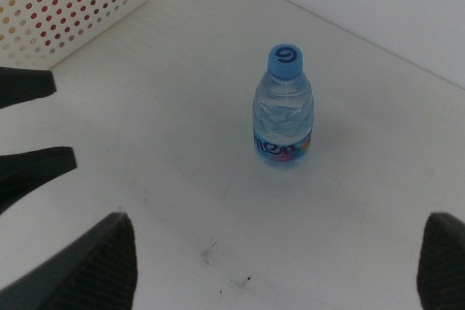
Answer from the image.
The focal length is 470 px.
Fingertips: closer than 700 mm to the bottle?
A) No
B) Yes
Answer: B) Yes
